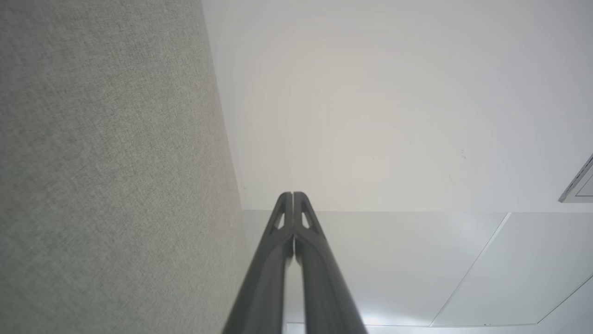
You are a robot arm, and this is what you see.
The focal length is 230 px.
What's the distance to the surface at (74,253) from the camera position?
12.7 centimetres.
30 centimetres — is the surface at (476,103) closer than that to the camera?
No.
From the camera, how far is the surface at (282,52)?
52.3 centimetres.
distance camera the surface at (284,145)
65.3 centimetres.
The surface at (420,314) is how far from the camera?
103.6 centimetres.
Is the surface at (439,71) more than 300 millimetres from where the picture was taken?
Yes.
